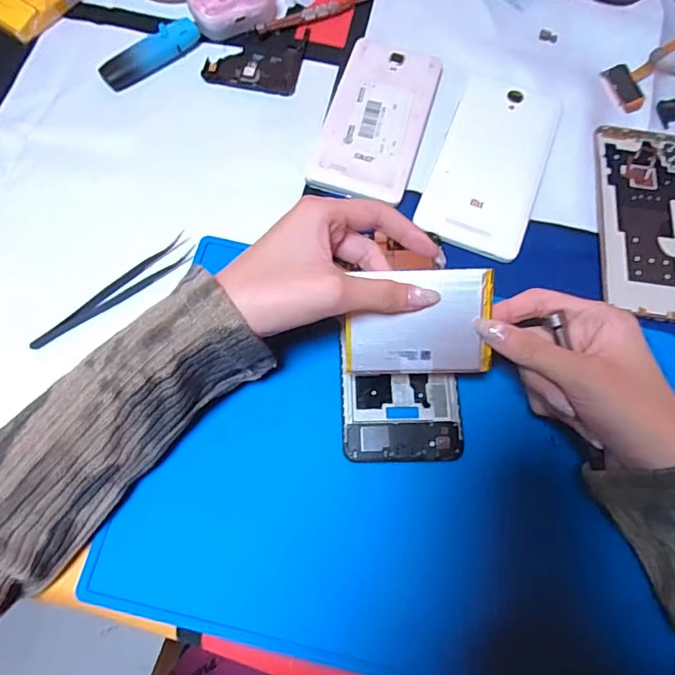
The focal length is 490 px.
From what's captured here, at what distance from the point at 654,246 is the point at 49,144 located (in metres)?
0.443

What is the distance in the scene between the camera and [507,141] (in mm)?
365

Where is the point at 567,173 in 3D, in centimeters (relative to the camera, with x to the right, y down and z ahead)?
(16.9, -12.1, 36.2)

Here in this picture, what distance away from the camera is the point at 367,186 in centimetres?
34.4

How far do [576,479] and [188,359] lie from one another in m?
0.232

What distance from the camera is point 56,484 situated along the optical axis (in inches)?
9.16

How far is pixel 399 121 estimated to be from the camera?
14.31 inches

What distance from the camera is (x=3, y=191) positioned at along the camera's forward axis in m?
0.342

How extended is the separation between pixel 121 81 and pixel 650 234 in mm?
409

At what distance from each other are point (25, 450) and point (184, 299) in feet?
0.329

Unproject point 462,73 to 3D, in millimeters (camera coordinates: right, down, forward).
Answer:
(98, -208, 386)

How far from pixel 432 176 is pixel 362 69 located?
0.354 ft

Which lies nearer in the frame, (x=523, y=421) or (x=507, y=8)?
(x=523, y=421)

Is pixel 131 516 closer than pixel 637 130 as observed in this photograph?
Yes

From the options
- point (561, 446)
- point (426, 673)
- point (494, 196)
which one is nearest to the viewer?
point (426, 673)

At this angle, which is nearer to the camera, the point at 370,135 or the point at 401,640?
the point at 401,640

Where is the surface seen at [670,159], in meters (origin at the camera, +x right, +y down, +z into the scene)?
(0.250, -0.134, 0.372)

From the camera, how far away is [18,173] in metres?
0.348

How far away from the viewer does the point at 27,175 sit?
1.140 ft

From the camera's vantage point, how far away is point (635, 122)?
37.9 centimetres

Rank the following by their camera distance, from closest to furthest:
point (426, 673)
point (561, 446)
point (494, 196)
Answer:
point (426, 673) < point (561, 446) < point (494, 196)

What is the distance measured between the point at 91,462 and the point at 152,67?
1.009ft

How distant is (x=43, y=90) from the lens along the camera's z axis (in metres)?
0.368
